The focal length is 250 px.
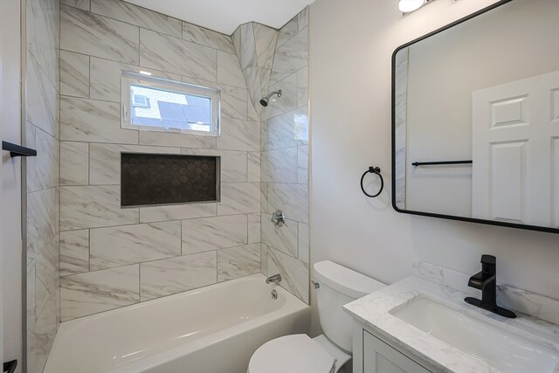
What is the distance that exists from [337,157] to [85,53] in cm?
193

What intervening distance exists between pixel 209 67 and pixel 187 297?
2.02m

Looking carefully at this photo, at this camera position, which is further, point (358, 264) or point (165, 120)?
point (165, 120)

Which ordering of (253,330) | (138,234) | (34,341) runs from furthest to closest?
(138,234) → (253,330) → (34,341)

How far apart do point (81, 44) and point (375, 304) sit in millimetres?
2452

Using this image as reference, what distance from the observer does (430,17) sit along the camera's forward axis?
119cm

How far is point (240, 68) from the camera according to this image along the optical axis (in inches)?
94.8

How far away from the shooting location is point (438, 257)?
46.3 inches

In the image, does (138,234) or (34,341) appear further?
(138,234)

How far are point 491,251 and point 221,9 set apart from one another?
2.31 meters

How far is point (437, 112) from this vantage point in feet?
3.76

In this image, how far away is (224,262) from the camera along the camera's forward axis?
2352 mm

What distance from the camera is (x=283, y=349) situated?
1.41m

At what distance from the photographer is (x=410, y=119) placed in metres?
1.24

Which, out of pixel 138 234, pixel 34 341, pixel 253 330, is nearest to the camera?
pixel 34 341

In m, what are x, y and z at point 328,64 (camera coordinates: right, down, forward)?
(0.34, -0.85, 1.73)

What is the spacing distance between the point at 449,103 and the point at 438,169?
11.5 inches

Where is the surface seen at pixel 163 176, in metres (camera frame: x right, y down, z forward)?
(-0.99, -0.08, 2.14)

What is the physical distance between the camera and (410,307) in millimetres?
1059

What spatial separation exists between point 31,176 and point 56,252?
78 centimetres

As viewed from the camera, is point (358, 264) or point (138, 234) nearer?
point (358, 264)

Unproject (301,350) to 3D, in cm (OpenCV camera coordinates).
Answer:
(13, 92, 140)

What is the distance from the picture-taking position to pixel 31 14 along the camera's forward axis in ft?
3.66
